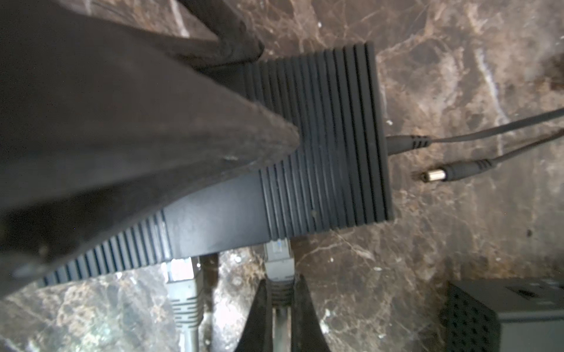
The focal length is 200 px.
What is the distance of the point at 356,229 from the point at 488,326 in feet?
0.223

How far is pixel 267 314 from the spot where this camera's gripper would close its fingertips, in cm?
2.4

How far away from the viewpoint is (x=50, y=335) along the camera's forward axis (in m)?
0.103

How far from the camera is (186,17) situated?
0.096 m

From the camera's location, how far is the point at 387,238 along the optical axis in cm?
10.8

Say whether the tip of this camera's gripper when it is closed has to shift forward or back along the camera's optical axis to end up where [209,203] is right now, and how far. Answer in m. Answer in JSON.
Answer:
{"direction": "back", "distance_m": 0.019}

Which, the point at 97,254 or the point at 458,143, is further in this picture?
the point at 458,143

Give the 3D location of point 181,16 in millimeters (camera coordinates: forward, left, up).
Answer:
(96, 48, 72)

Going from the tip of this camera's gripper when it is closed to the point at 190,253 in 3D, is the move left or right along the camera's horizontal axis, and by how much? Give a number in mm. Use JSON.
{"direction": "left", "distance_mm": 34}

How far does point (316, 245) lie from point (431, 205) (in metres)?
0.066

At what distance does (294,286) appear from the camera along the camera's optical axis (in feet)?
0.277

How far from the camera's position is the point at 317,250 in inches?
4.18

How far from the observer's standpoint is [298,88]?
0.238 feet

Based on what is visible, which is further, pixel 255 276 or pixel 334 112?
pixel 255 276

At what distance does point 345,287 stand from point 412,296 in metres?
0.039

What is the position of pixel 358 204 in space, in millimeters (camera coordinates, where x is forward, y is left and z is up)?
(76, -30, -11)

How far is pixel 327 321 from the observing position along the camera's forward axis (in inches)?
4.28

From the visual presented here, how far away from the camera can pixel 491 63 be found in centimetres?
10.4

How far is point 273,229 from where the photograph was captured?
0.251 feet

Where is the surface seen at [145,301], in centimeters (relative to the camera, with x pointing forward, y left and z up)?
(10.4, 7.2, -6.3)

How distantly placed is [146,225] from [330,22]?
0.393 feet

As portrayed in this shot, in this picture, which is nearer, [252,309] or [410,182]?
[252,309]

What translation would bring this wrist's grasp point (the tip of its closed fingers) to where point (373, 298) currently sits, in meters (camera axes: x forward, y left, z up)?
(0.015, -0.052, -0.014)

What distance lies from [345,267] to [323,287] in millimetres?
16

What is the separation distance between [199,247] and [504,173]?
160 mm
